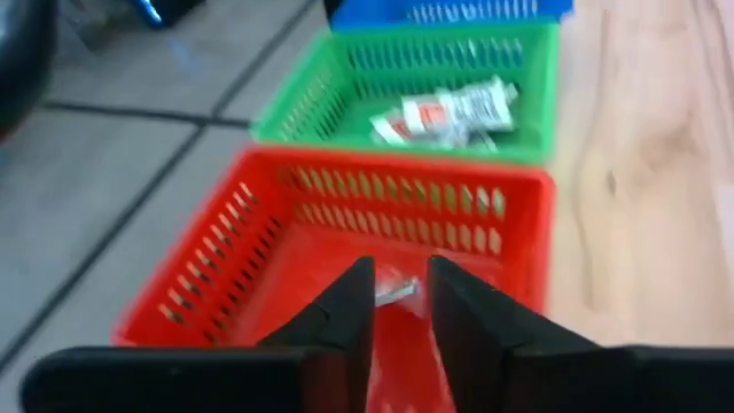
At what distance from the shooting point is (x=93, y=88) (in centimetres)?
253.9

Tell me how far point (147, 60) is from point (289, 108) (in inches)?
118.87

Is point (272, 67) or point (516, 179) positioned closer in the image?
point (516, 179)

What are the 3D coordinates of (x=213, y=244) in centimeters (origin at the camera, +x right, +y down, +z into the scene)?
(-7.6, 1.7, 18.2)

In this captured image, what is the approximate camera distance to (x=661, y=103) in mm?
226

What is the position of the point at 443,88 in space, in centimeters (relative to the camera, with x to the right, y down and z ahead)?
(5.1, -8.4, 25.7)

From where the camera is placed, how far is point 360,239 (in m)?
0.213

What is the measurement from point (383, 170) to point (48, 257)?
1.998 m

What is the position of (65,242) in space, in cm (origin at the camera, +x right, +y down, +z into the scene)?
(-134.2, 14.5, 162.5)

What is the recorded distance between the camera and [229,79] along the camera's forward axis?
2.159 metres

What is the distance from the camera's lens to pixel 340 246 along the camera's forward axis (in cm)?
21.3

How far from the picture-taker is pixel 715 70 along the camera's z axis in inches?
9.13

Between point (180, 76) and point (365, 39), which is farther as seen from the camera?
point (180, 76)

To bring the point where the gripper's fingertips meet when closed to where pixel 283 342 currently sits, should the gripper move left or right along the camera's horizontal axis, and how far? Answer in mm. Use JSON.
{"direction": "left", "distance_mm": 24}

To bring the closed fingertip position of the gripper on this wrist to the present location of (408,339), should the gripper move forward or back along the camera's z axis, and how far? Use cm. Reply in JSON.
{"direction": "forward", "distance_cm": 6.3}

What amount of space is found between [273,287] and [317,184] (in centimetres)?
6.3

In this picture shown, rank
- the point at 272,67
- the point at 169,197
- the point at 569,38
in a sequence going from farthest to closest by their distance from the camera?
the point at 272,67 > the point at 169,197 > the point at 569,38

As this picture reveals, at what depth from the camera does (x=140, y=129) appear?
6.786 feet

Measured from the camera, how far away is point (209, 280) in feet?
0.592

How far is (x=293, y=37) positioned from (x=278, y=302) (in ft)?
7.948

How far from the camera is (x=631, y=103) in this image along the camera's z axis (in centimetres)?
23.1

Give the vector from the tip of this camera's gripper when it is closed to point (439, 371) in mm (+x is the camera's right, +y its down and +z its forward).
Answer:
(21, 51, 51)

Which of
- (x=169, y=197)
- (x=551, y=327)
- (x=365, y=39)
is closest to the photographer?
(x=551, y=327)

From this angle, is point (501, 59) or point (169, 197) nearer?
point (501, 59)

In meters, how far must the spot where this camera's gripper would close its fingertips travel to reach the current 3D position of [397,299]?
0.080

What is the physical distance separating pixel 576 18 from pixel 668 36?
2.59 inches

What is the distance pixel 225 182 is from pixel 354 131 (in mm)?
108
